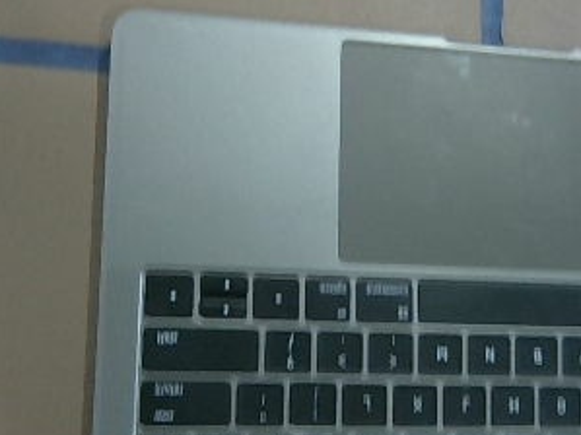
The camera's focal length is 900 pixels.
Q1. Which has the larger depth value, the spot at (117, 406) or the spot at (445, 33)? Answer in a sentence.
A1. In this photo, of the spot at (117, 406) and the spot at (445, 33), the more distant one is the spot at (445, 33).

Q2. How far is the spot at (397, 98) from me, looking through this camera? Answer in a sentence.
A2. The depth of the spot at (397, 98) is 345 mm.

Q3. Tell me how far into the scene the spot at (164, 300) sits, measured from the camera. Answer in a sentence.
A3. Measured from the camera, the spot at (164, 300) is 320 mm away.

Q4. Has the spot at (304, 210) got more than 260 mm of space between it and the camera?
A4. yes

